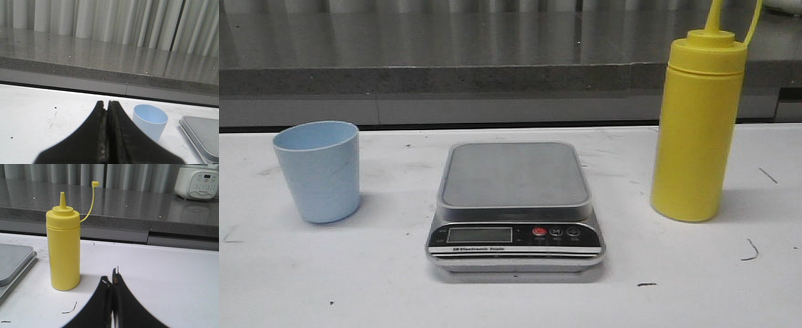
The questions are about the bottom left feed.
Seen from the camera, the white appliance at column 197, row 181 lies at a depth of 84.8 centimetres.
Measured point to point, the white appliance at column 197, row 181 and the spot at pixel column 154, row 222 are 47.2 centimetres apart.
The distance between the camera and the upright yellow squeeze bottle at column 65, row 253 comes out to 32.3 centimetres.
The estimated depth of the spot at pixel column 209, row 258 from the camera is 54.2 centimetres.
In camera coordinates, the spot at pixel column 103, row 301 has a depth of 8.0 centimetres.
